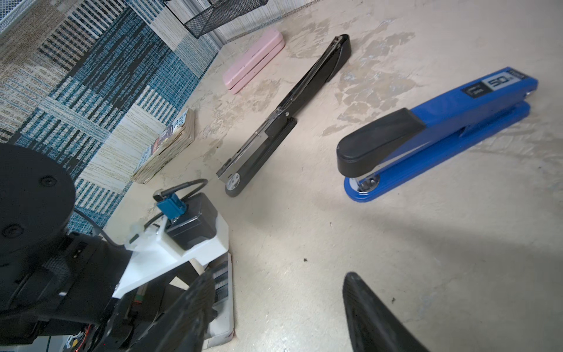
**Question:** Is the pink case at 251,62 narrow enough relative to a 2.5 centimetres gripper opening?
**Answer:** No.

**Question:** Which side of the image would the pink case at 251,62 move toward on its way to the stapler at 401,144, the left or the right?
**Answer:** Right.

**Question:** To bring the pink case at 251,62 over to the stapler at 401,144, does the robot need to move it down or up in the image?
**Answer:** Down.

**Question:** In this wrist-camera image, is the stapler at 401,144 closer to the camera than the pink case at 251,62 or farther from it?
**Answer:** Closer.

